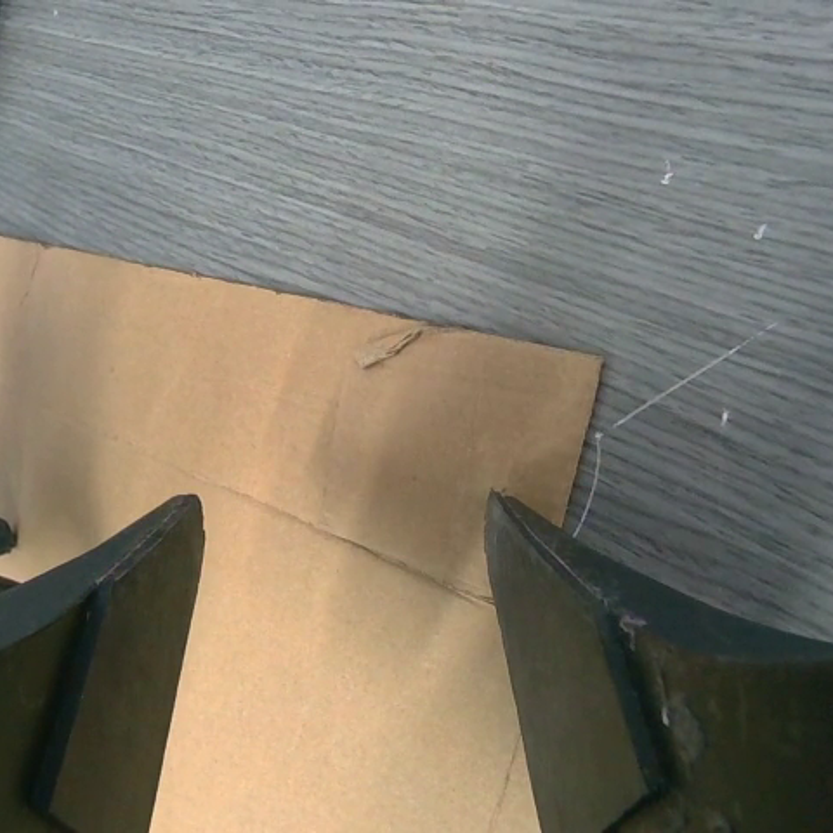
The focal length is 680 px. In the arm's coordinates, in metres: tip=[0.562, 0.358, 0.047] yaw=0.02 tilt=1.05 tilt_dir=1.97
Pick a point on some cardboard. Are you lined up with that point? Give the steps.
Cardboard: at (344, 438)
Where the gripper would land if it went straight down: (391, 501)
Error right in the image ≈ -0.013 m
Error up in the image ≈ 0.016 m
Image right, in the arm's axes = (cos(yaw), sin(yaw)) = (cos(0.02), sin(0.02)) = (1.000, 0.020)
Image up, in the arm's axes = (-sin(yaw), cos(yaw)) = (-0.020, 1.000)
Move = error right × image right + error up × image up = -0.013 × (1.000, 0.020) + 0.016 × (-0.020, 1.000) = (-0.013, 0.016) m
New position = tip + move = (0.562, 0.358) + (-0.013, 0.016) = (0.549, 0.374) m
Distance to move = √((-0.013)² + 0.016²) = 0.021 m
Lined up (within 0.02 m)? 0.021 ≥ 0.02, so no
